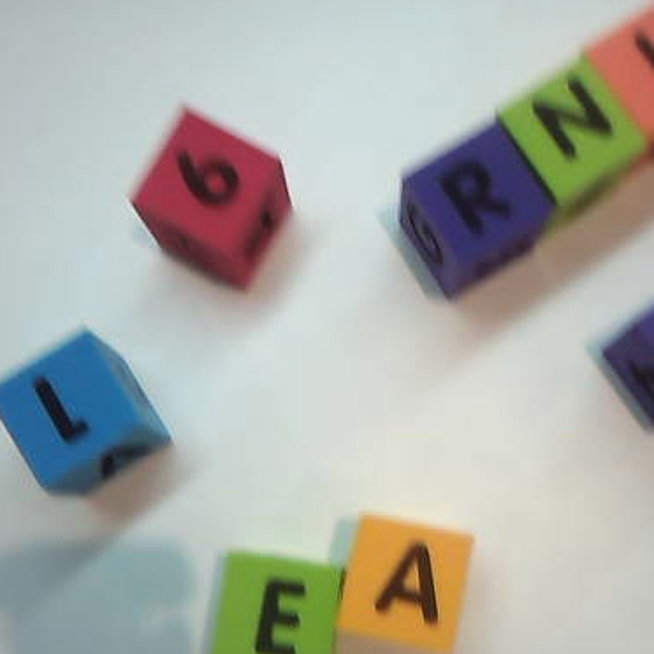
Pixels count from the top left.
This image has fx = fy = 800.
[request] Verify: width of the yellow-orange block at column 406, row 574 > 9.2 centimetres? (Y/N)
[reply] N
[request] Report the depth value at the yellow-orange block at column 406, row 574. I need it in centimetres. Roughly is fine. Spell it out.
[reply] thirty-three centimetres
